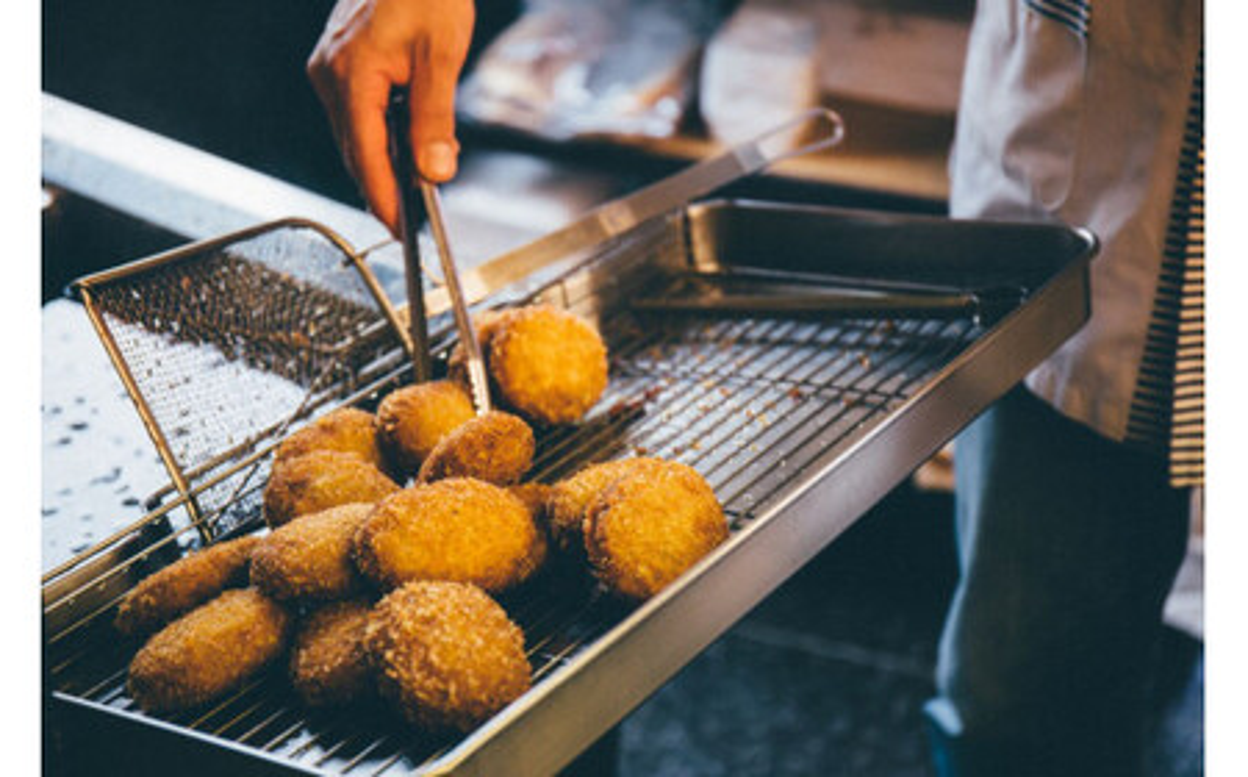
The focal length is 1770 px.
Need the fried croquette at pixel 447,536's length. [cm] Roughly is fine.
8 cm.
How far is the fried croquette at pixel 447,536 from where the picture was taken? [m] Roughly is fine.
0.84 m.
